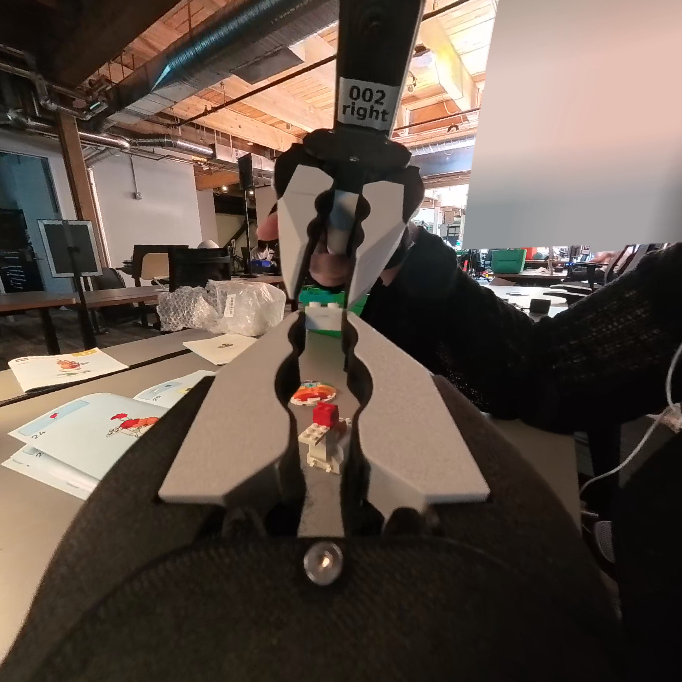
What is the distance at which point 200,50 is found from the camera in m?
2.780

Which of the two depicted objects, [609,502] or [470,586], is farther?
[609,502]

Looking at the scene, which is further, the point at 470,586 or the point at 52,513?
the point at 52,513

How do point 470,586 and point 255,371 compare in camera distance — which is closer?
point 470,586

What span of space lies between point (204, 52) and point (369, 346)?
3865mm

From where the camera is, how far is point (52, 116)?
3885mm

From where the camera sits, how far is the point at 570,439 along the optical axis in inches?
12.56

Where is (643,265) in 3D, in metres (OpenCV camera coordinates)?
(0.263, -0.064, 0.290)

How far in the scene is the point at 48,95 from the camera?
350.5cm

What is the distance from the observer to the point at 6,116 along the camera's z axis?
3.731 m

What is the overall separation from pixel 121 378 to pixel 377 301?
0.401 metres

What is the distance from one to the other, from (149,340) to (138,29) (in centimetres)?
378.3

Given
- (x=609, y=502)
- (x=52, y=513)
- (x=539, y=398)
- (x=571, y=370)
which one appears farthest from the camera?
(x=539, y=398)

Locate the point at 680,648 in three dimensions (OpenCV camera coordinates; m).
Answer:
(0.144, 0.132, 0.139)

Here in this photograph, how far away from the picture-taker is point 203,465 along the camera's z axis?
0.221ft

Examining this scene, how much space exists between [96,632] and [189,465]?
2.9 cm

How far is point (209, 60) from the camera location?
9.321 feet

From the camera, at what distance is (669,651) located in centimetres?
14.1

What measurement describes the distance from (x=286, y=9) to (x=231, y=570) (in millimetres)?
3337

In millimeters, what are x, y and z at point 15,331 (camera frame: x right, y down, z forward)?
(-3809, -91, 3536)

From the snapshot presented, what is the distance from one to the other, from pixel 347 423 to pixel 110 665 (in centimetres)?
25.5

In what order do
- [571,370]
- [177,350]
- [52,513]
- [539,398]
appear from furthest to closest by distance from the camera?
[177,350] > [539,398] > [571,370] > [52,513]

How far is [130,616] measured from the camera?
0.139ft
